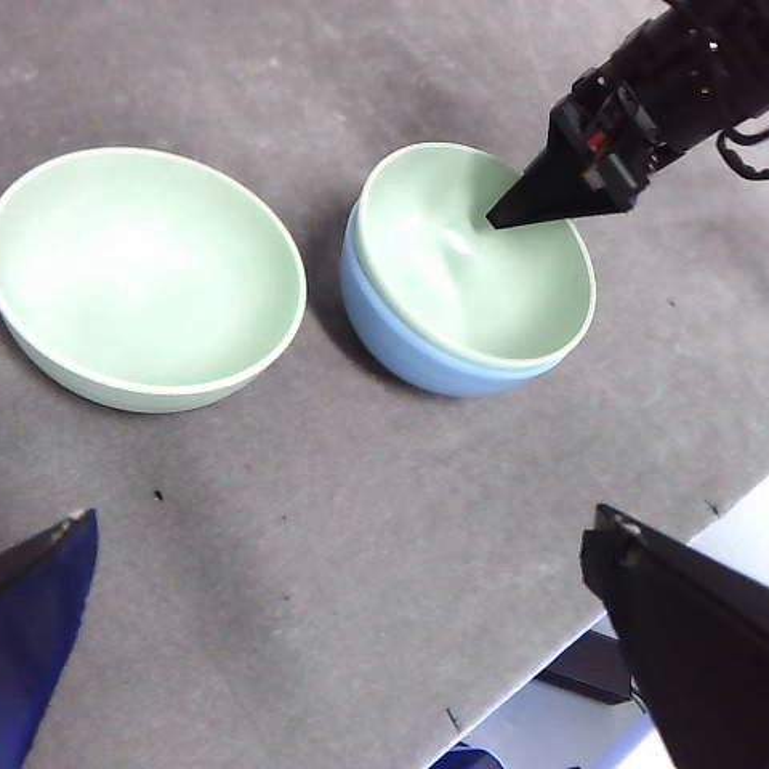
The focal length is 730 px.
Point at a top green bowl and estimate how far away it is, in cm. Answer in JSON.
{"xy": [502, 297], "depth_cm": 43.4}
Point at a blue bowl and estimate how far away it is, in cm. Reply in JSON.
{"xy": [426, 367], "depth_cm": 36.0}
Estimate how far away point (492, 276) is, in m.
0.441
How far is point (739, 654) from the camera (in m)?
0.091
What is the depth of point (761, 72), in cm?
32.2
